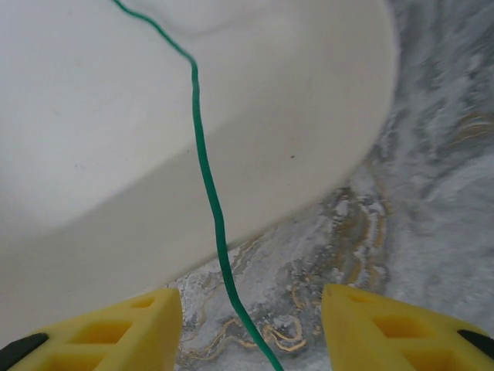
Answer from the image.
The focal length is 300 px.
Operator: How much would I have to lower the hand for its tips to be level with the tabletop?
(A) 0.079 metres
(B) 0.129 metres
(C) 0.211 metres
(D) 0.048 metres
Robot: (A) 0.079 metres
